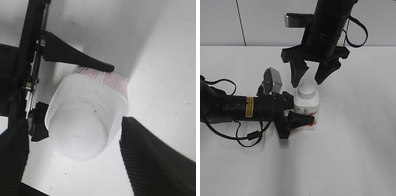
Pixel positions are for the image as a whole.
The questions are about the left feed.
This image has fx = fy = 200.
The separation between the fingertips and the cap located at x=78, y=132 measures 0.3 centimeters.
